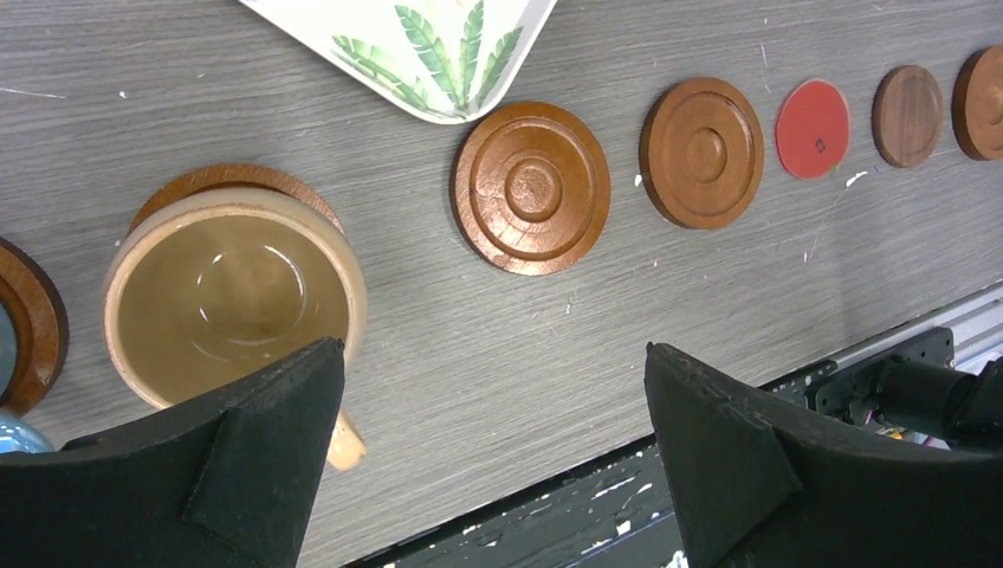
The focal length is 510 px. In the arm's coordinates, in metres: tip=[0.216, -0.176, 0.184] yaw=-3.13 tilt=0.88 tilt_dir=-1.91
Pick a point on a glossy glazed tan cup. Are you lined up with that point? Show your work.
Glossy glazed tan cup: at (234, 284)
Where the gripper would land if it went straight down: (386, 301)
Offset right in the picture ≈ -0.081 m
Offset up in the picture ≈ 0.012 m
Picture right, in the arm's axes = (cos(yaw), sin(yaw)) = (cos(-3.13), sin(-3.13)) = (-1.000, -0.012)
Picture up, in the arm's axes = (-sin(yaw), cos(yaw)) = (0.012, -1.000)
Move = offset right × picture right + offset up × picture up = -0.081 × (-1.000, -0.012) + 0.012 × (0.012, -1.000) = (0.081, -0.011) m
Target = tip + move = (0.216, -0.176) + (0.081, -0.011) = (0.297, -0.187) m
Distance to move = √(0.081² + (-0.011)²) = 0.082 m
Lined up (within 0.02 m)? 0.082 ≥ 0.02, so no
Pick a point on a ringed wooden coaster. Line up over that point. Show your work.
Ringed wooden coaster: at (531, 180)
Where the gripper would land if it went straight down: (386, 301)
Offset right in the picture ≈ 0.090 m
Offset up in the picture ≈ 0.075 m
Picture right, in the arm's axes = (cos(yaw), sin(yaw)) = (cos(-3.13), sin(-3.13)) = (-1.000, -0.012)
Picture up, in the arm's axes = (-sin(yaw), cos(yaw)) = (0.012, -1.000)
Move = offset right × picture right + offset up × picture up = 0.090 × (-1.000, -0.012) + 0.075 × (0.012, -1.000) = (-0.089, -0.076) m
Target = tip + move = (0.216, -0.176) + (-0.089, -0.076) = (0.127, -0.252) m
Distance to move = √((-0.089)² + (-0.076)²) = 0.117 m
Lined up to begin with (within 0.02 m)? 0.117 ≥ 0.02, so no
